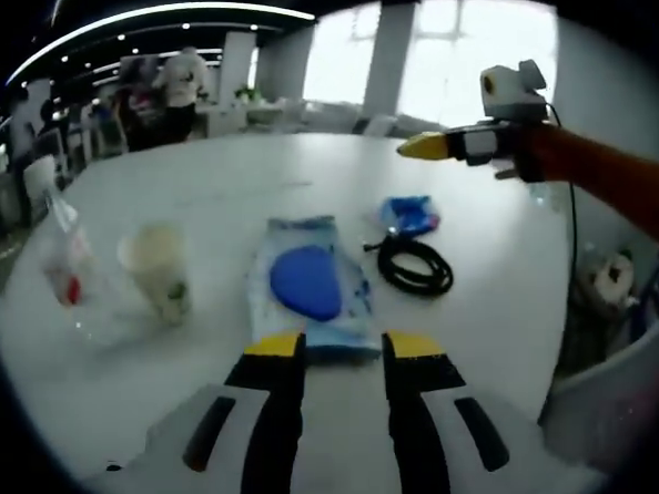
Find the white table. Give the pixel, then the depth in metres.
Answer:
[243, 185], 0.458 metres

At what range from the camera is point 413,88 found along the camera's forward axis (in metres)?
2.191

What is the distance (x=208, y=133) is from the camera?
2.393 m

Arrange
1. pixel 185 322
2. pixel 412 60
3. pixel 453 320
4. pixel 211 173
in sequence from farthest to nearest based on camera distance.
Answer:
1. pixel 412 60
2. pixel 211 173
3. pixel 453 320
4. pixel 185 322

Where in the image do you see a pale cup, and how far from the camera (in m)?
(159, 269), 0.141 m

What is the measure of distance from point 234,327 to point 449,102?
8.856 feet

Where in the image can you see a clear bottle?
[64, 254]

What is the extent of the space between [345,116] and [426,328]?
257.5 cm

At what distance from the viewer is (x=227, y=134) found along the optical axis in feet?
8.399

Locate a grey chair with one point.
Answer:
(627, 383)

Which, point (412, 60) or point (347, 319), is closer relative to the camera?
point (347, 319)

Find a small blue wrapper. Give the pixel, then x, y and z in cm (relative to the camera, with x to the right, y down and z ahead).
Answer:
[411, 213], at (15.0, -6.2, 41.3)

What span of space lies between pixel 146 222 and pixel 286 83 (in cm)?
519.9

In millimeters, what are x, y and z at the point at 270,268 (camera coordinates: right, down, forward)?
(-65, 24, 254)

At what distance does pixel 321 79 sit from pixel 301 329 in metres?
4.372

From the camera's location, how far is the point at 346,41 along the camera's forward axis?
2.670 metres

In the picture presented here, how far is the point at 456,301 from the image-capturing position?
0.852 ft

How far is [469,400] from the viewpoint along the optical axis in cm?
5.6

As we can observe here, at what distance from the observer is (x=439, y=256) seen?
31.6 cm

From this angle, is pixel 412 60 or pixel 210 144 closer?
pixel 210 144

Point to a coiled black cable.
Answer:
[415,265]

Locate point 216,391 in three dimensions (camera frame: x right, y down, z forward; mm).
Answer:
(-38, 49, 61)

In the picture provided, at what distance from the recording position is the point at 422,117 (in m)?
2.257
